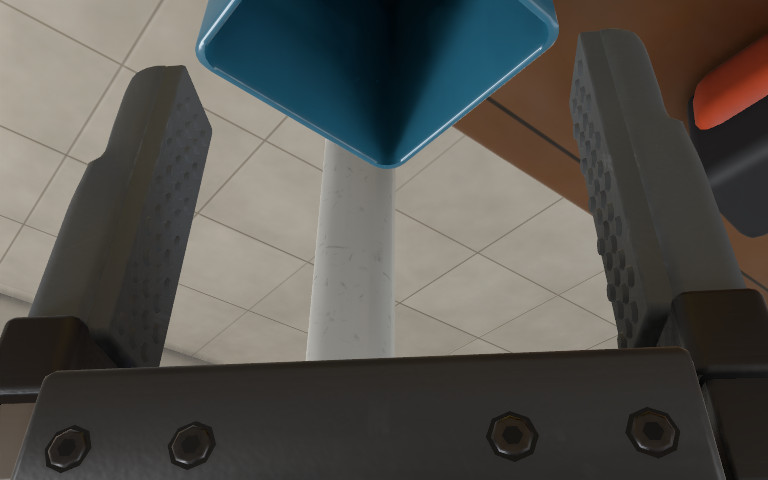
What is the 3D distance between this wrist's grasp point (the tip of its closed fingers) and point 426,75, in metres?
0.127

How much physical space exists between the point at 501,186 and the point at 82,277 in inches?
56.77

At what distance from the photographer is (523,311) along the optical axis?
6.264 ft

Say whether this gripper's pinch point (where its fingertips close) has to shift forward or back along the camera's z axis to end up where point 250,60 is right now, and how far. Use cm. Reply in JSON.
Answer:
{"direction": "forward", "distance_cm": 9.4}

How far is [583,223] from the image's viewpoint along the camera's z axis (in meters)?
1.599

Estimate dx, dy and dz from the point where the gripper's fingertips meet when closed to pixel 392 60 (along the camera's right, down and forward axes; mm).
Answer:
(4, -43, 149)

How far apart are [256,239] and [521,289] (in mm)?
700

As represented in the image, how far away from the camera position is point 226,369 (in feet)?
0.242

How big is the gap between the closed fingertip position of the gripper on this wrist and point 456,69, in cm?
11.4

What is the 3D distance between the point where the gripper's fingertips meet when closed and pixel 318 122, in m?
0.105

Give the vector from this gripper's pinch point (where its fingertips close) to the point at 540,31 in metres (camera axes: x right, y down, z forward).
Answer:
(0.047, -0.033, 0.077)

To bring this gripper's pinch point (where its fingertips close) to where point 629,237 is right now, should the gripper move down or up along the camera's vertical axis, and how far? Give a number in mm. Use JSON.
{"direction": "down", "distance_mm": 28}

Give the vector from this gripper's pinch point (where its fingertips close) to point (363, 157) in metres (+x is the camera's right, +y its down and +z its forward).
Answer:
(-0.007, 0.000, 0.111)

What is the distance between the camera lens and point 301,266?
1.751 meters

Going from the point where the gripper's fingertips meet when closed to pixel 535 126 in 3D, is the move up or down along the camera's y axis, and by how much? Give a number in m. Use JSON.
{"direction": "up", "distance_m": 0.030}

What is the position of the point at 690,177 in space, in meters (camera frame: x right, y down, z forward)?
(0.042, -0.009, 0.095)

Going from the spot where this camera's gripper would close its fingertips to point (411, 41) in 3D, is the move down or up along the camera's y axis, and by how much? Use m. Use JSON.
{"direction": "up", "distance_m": 0.049}

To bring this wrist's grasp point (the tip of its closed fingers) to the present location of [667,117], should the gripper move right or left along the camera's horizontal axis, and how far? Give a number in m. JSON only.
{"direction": "right", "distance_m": 0.042}

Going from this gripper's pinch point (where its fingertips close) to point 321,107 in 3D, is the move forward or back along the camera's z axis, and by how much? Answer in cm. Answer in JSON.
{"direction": "forward", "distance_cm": 10.7}

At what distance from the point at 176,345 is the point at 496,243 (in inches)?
40.92
